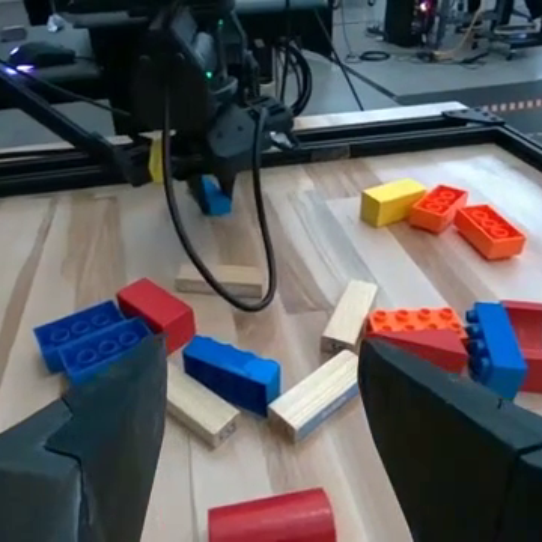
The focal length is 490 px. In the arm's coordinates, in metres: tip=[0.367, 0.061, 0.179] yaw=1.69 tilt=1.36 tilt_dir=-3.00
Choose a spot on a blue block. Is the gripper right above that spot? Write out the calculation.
Blue block: pixel (238, 375)
Going straight down, the gripper lands: below the picture
Offset right in the picture: about -0.015 m
Offset up in the picture: about 0.147 m
Picture right, in the arm's axes = (cos(yaw), sin(yaw)) = (cos(1.69), sin(1.69)) = (-0.119, 0.993)
Picture up, in the arm's axes = (-sin(yaw), cos(yaw)) = (-0.993, -0.119)
Move = offset right * picture right + offset up * picture up = -0.015 * (-0.119, 0.993) + 0.147 * (-0.993, -0.119) = (-0.144, -0.032) m
Goal = tip + move = (0.367, 0.061) + (-0.144, -0.032) = (0.223, 0.029) m
Distance to move = sqrt((-0.144)^2 + (-0.032)^2) = 0.148 m
Lined up (within 0.02 m)? 0.148 >= 0.02, so no
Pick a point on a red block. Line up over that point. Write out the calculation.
Red block: pixel (285, 518)
Going straight down, the gripper lands: below the picture
Offset right in the picture: about 0.007 m
Offset up in the picture: about 0.055 m
Picture right, in the arm's axes = (cos(yaw), sin(yaw)) = (cos(1.69), sin(1.69)) = (-0.119, 0.993)
Picture up, in the arm's axes = (-sin(yaw), cos(yaw)) = (-0.993, -0.119)
Move = offset right * picture right + offset up * picture up = 0.007 * (-0.119, 0.993) + 0.055 * (-0.993, -0.119) = (-0.055, 0.000) m
Goal = tip + move = (0.367, 0.061) + (-0.055, 0.000) = (0.312, 0.061) m
Distance to move = sqrt((-0.055)^2 + 0.000^2) = 0.055 m
Lined up before moving (within 0.02 m)? 0.055 >= 0.02, so no
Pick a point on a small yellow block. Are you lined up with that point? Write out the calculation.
Small yellow block: pixel (389, 200)
Going straight down, the gripper lands: below the picture
Offset right in the picture: about 0.141 m
Offset up in the picture: about 0.374 m
Picture right, in the arm's axes = (cos(yaw), sin(yaw)) = (cos(1.69), sin(1.69)) = (-0.119, 0.993)
Picture up, in the arm's axes = (-sin(yaw), cos(yaw)) = (-0.993, -0.119)
Move = offset right * picture right + offset up * picture up = 0.141 * (-0.119, 0.993) + 0.374 * (-0.993, -0.119) = (-0.388, 0.096) m
Goal = tip + move = (0.367, 0.061) + (-0.388, 0.096) = (-0.021, 0.157) m
Distance to move = sqrt((-0.388)^2 + 0.096^2) = 0.400 m
Lined up (within 0.02 m)? 0.400 >= 0.02, so no
